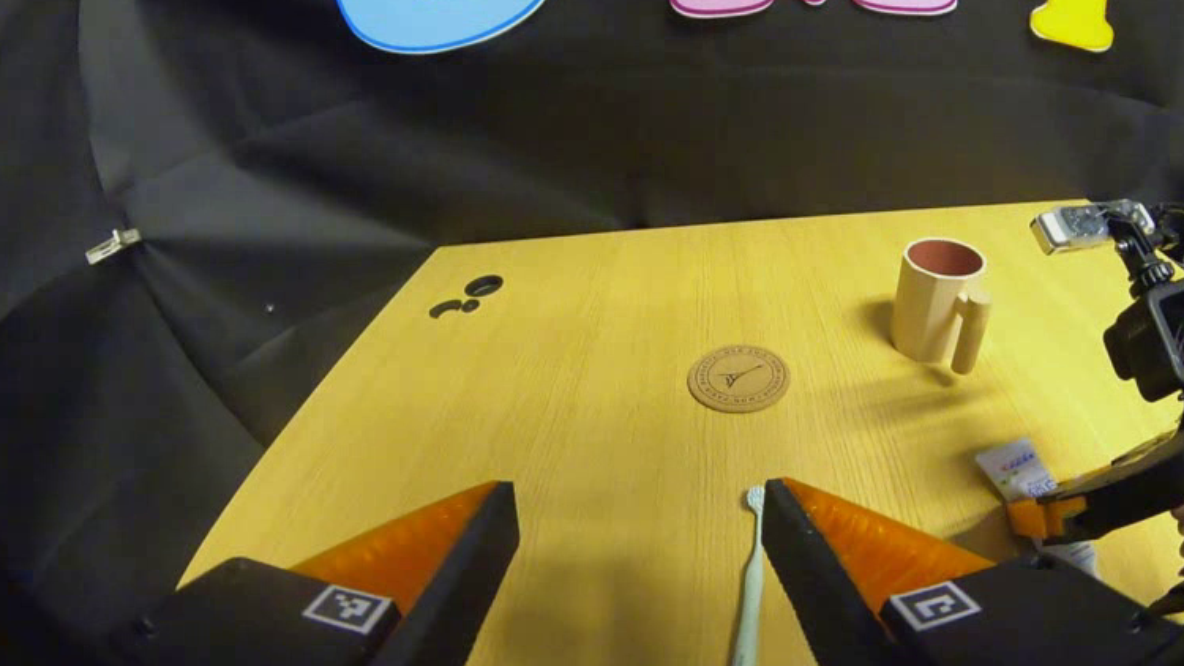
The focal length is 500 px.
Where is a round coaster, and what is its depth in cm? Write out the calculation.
Location: (738, 377)
Edges: (689, 378), (790, 378)
Size in pixels = 790 - 689 = 101 px
Real size: about 8.7 cm
Distance = focal length * real size / size in pixels = 500 * 8.7 / 101 = 43.1 cm
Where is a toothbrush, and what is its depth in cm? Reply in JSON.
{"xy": [749, 594], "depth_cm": 23.0}
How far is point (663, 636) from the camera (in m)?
0.212
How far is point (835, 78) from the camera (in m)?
0.551
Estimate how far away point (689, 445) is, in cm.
35.3
